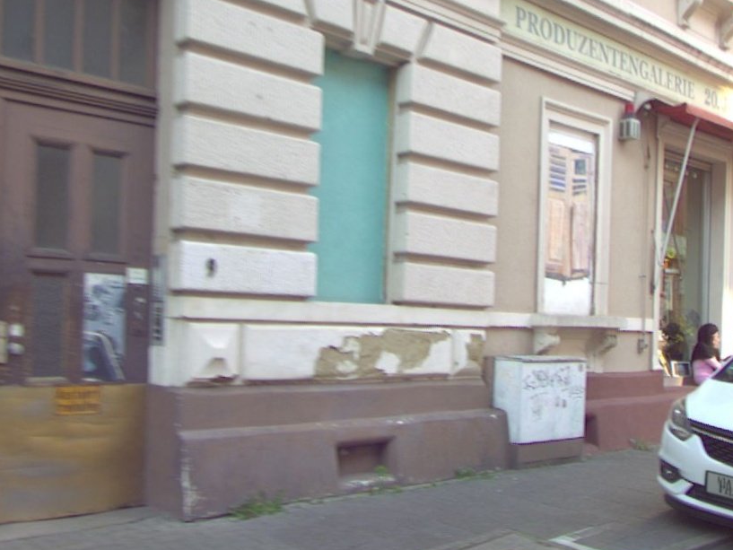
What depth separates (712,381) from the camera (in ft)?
22.6

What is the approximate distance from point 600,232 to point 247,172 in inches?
203

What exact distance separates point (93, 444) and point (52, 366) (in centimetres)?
60

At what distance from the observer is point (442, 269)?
794 centimetres

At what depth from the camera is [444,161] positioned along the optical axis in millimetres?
8017

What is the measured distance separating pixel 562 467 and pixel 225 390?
363 cm

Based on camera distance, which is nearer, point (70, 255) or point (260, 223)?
point (70, 255)

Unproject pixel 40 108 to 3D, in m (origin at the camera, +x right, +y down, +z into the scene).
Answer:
(-2.10, -1.03, 5.66)

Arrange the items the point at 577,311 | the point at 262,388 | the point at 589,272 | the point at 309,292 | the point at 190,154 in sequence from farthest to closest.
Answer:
the point at 589,272 > the point at 577,311 > the point at 309,292 > the point at 262,388 > the point at 190,154

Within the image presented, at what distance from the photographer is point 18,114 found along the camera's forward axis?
5.57m

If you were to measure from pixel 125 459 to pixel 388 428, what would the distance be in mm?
2233

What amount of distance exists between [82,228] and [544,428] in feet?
16.0

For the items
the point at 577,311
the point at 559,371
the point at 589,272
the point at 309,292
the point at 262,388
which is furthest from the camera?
the point at 589,272

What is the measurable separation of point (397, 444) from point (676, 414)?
2.14m

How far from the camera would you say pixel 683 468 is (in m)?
6.45

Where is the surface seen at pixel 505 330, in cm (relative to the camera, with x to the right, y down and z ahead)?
(137, 54, 897)

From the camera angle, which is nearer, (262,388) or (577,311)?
(262,388)

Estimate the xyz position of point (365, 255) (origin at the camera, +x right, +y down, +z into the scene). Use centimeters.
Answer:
(-1, -16, 765)

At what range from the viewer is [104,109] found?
5.95m

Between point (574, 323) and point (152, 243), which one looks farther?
point (574, 323)

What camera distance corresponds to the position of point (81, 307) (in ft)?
19.1

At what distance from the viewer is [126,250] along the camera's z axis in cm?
608

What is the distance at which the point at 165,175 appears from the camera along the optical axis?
6.17 metres
